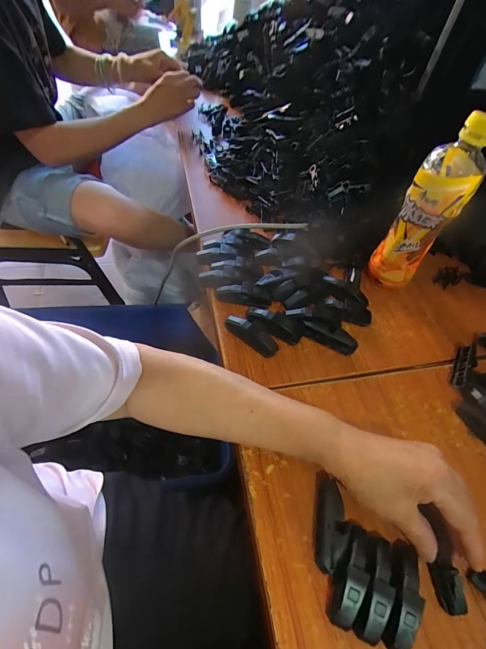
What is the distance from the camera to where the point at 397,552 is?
280mm

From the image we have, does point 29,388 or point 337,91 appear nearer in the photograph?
point 29,388

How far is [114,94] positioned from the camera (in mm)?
860

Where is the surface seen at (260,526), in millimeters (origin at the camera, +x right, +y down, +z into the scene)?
(16, 183, 290)

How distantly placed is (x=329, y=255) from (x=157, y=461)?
1.868ft

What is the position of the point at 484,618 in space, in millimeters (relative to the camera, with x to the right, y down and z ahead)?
(205, 250, 266)

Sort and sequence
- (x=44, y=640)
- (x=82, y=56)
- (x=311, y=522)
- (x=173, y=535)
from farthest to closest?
1. (x=82, y=56)
2. (x=173, y=535)
3. (x=311, y=522)
4. (x=44, y=640)

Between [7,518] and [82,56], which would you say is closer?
[7,518]

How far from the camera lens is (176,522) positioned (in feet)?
1.223

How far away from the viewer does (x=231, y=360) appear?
39.0 centimetres

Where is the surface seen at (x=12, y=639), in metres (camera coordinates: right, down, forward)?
(-0.129, 0.176, 0.181)

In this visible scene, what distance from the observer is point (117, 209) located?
57.8 centimetres

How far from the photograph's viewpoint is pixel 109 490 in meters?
0.379

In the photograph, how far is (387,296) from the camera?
0.490 meters

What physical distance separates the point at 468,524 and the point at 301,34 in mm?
973

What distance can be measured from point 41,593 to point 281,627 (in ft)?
0.586

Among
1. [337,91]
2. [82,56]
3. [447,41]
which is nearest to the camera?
[447,41]

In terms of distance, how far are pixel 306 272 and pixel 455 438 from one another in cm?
27.2

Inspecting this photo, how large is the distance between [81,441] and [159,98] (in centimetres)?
75.0

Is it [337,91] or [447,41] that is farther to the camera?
[337,91]

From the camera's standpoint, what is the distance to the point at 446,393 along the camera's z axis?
1.285 ft

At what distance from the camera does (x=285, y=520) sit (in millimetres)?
295

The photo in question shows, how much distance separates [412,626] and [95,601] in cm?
25.2
